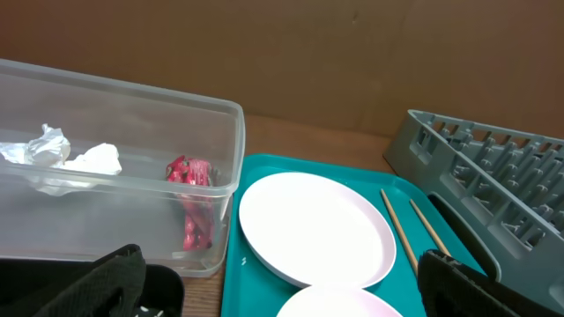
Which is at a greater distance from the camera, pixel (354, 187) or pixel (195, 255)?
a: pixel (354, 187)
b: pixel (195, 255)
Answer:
a
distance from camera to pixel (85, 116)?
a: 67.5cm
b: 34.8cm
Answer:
b
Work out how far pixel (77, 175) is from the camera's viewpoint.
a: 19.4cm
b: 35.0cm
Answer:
a
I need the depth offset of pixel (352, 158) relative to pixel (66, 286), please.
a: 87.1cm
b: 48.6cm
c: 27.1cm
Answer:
b
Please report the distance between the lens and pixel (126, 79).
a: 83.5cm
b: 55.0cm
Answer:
b
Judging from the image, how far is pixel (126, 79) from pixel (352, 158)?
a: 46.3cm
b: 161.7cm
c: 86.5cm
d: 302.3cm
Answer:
a
